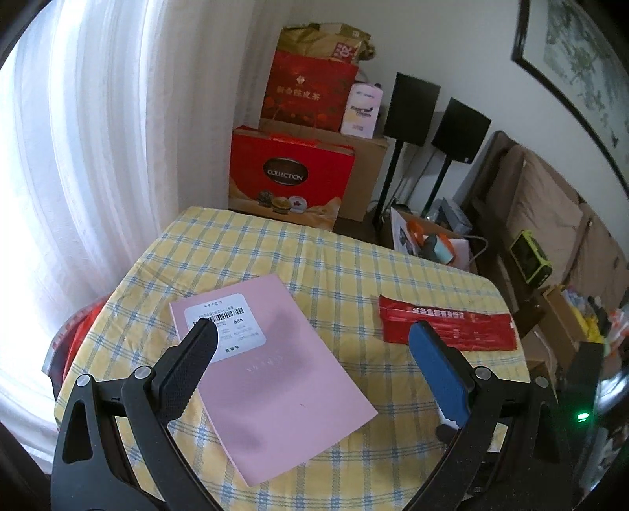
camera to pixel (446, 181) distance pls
0.996m
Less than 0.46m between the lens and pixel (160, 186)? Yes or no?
yes
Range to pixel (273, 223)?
0.378m
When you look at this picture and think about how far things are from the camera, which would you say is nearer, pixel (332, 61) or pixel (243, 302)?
pixel (243, 302)
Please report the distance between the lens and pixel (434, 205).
1.068m
